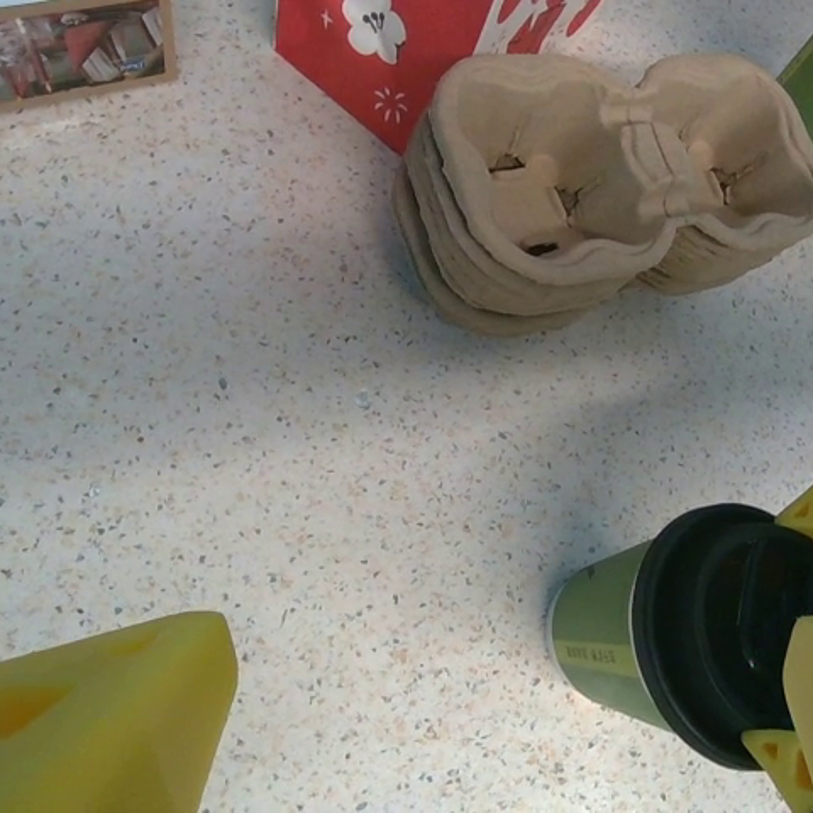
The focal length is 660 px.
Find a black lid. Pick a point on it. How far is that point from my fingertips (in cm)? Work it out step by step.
Where the fingertips would meet: at (508, 647), depth ≈ 9.3 cm
Black lid: at (727, 583), depth ≈ 20.9 cm
Ahead = object depth - fingertip depth = 20.9 - 9.3 = 11.6 cm
Right of the fingertips ≈ 7.1 cm
Down from the fingertips ≈ 2.2 cm
Distance = √(ahead² + right² + down²) = √(11.6² + 7.1² + 2.2²) = 13.8 cm
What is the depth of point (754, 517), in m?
0.24
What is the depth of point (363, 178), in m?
0.36
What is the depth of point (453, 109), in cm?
26.1
